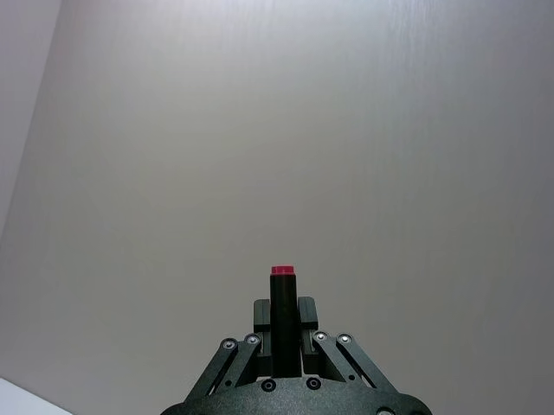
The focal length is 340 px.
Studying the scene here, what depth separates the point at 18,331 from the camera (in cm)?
60.9

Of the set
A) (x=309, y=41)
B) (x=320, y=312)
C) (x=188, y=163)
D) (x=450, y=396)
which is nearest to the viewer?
(x=450, y=396)

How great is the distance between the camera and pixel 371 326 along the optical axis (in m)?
0.374

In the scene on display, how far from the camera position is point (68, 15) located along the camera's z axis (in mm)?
710

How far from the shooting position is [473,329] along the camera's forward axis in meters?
0.331

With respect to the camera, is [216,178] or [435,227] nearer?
[435,227]

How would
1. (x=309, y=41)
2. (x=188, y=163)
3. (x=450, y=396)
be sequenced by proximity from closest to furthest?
1. (x=450, y=396)
2. (x=309, y=41)
3. (x=188, y=163)

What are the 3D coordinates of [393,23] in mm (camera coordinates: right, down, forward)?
(149, -231, 423)

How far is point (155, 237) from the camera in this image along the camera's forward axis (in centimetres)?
52.6

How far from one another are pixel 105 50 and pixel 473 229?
69.0 centimetres

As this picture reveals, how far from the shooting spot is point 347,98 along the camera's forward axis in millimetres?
433

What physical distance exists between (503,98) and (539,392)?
11.22 inches

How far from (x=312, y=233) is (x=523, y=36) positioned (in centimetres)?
31.1

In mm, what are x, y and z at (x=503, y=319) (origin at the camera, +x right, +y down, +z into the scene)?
(218, 106, 321)

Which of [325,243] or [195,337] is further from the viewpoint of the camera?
[195,337]

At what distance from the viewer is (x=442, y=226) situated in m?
0.360

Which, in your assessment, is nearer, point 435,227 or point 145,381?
point 435,227

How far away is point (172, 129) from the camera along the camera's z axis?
1.793 ft

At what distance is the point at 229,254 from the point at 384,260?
0.206 metres

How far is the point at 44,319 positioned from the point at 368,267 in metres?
0.559

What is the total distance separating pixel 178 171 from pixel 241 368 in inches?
17.41

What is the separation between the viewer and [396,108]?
404 millimetres

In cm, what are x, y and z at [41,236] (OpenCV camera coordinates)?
(-43.6, 5.4, 63.1)
